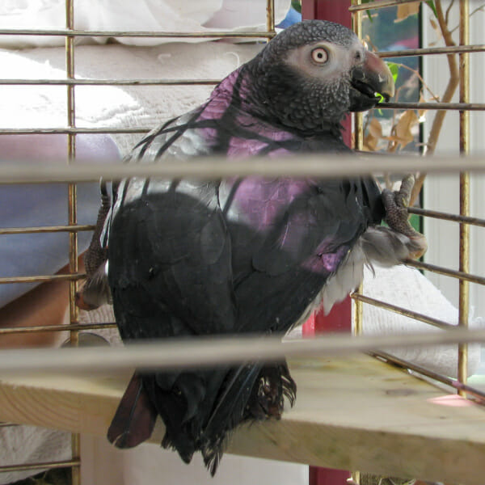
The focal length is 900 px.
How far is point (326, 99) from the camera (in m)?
0.604
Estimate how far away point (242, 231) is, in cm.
51.5
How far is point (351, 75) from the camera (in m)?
0.610
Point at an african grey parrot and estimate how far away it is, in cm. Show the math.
Position in the image: (246, 234)
Opposite edges: (136, 444), (339, 27)
Size in pixels = √((339 − 136)² + (444 − 27)²) = 464 px
Actual size ≈ 27.0 cm
Depth = focal length × actual size ÷ size in pixels = 900 × 27.0 ÷ 464 = 52.4 cm
